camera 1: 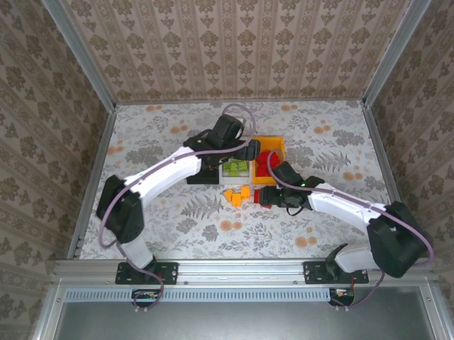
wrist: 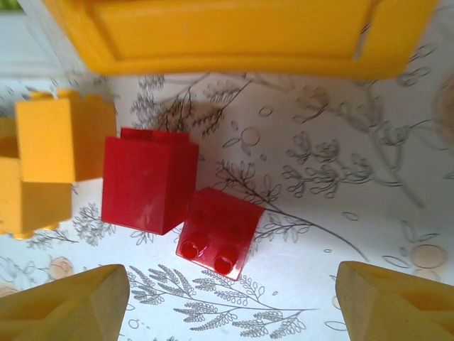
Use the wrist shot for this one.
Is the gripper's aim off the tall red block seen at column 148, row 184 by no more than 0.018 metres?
no
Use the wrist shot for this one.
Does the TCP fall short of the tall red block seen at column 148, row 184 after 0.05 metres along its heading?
no
